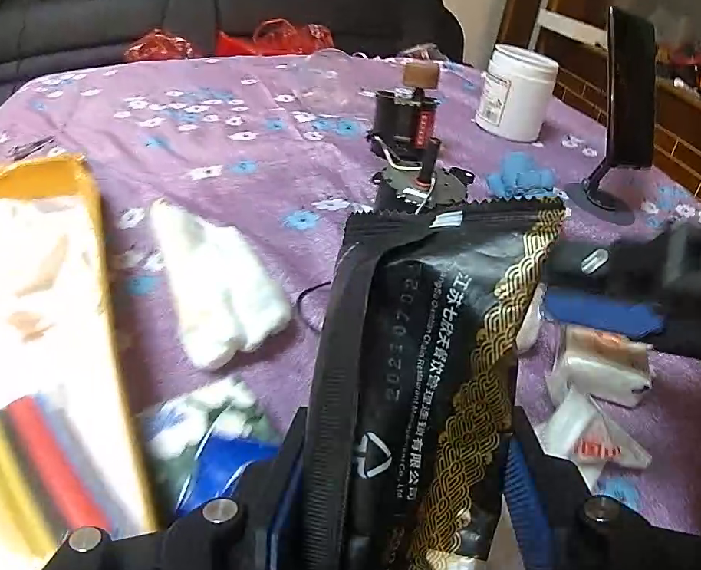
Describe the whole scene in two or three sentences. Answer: A gripper holds a black packet with a gold wave pattern and Chinese text above a table covered in a purple floral cloth. Around it on the table are a white jar, a dark screen-like device on a stand, a white cloth item, small wrapped items and some dark mechanical parts. A black sofa with red plastic bags on it is in the background.
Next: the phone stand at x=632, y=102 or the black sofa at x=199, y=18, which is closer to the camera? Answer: The phone stand.
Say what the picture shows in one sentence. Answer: A gripper is holding a black and gold packet over a cluttered table with a purple flowered tablecloth.
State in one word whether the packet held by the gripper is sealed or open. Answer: Sealed
